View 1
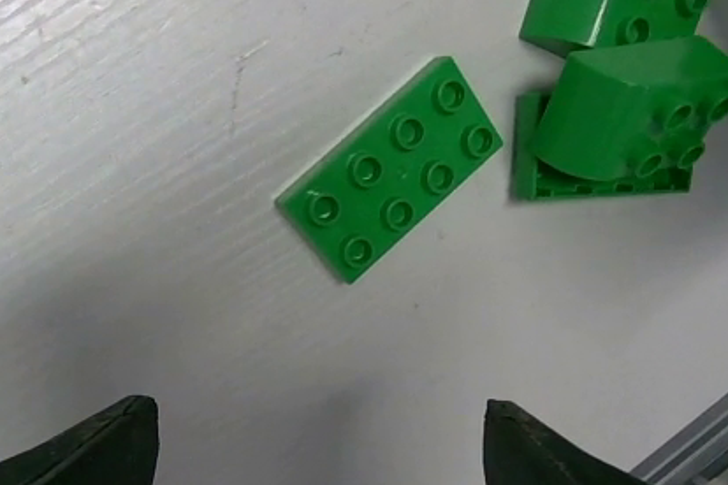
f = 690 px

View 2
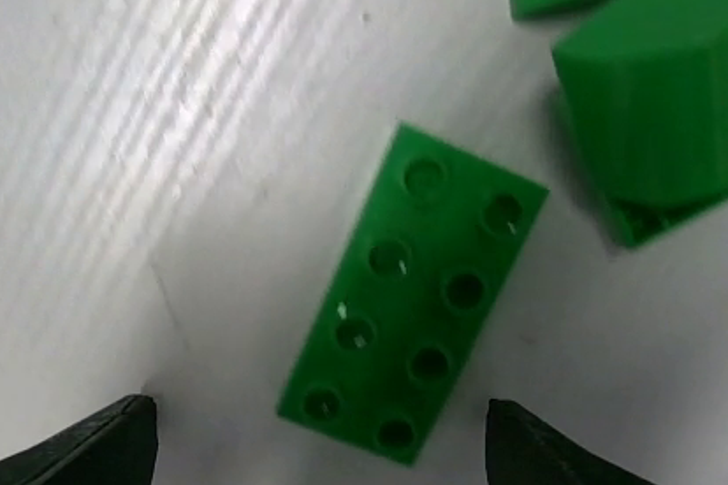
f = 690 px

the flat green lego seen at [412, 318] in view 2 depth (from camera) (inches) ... 5
